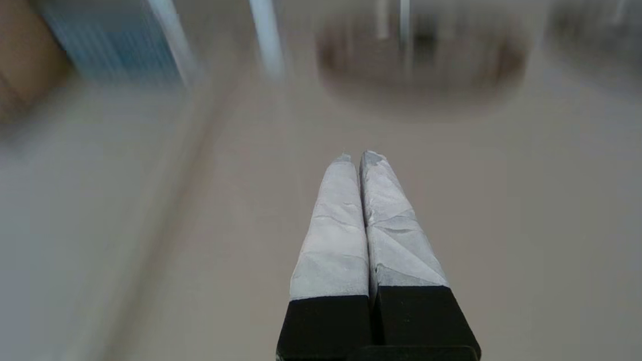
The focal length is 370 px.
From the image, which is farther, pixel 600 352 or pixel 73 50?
pixel 73 50

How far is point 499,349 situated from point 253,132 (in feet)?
1.106

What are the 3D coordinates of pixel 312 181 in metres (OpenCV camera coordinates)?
(-0.009, 0.002, 0.395)

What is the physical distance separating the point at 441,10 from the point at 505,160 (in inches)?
13.06

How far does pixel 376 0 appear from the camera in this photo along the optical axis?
2.104 ft

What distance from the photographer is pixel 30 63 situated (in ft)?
1.890

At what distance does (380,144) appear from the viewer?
426 millimetres

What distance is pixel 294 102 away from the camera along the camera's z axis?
48.5cm

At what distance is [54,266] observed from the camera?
1.144ft

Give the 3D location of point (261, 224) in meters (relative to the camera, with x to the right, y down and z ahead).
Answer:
(-0.059, 0.043, 0.365)

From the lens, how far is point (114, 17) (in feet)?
1.775

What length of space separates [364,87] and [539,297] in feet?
1.048

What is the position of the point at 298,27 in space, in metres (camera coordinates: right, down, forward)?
(-0.036, -0.247, 0.605)

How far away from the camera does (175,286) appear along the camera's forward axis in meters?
0.323

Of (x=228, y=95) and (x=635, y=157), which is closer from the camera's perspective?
(x=635, y=157)

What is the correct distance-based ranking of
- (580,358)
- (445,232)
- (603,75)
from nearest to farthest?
(580,358)
(445,232)
(603,75)

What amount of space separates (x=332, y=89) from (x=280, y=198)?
0.186 metres

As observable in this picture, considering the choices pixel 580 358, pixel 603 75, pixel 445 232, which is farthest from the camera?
pixel 603 75

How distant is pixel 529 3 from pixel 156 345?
27.34 inches

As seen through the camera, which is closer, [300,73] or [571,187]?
[571,187]

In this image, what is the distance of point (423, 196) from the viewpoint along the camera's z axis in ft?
1.227

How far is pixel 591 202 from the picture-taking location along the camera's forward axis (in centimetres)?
34.8

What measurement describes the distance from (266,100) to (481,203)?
292 mm
